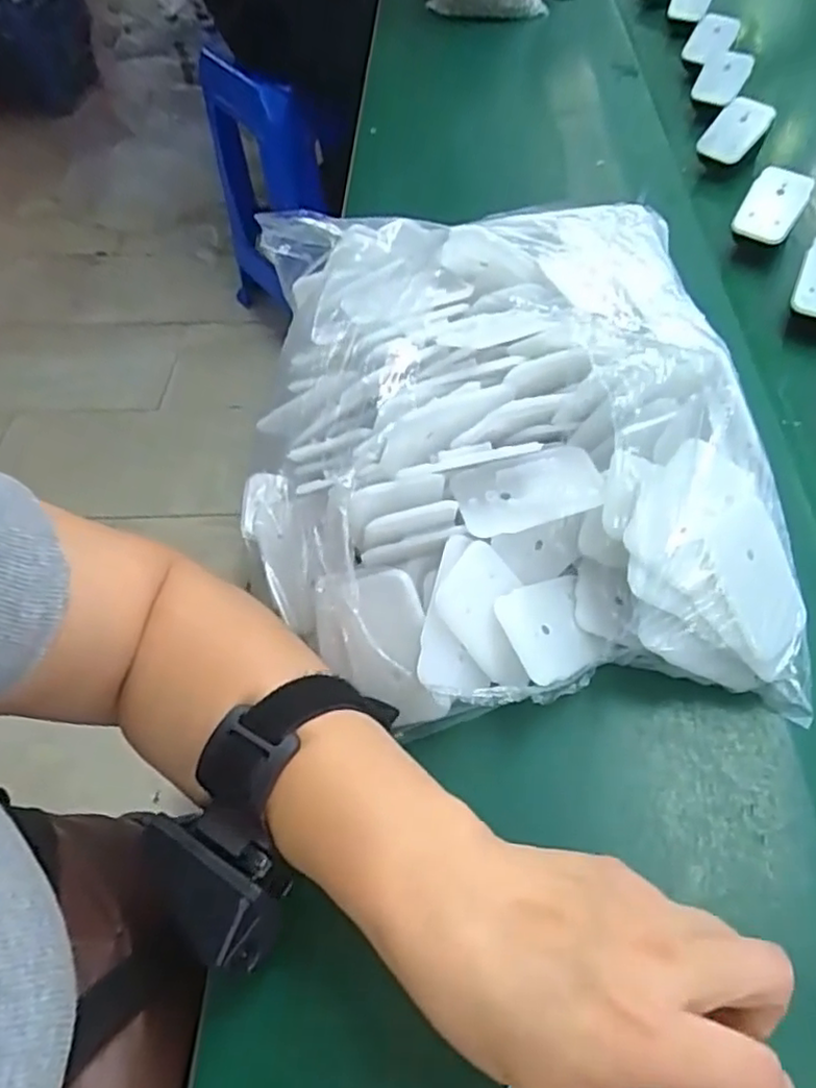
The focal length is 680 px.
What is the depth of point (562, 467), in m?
0.309
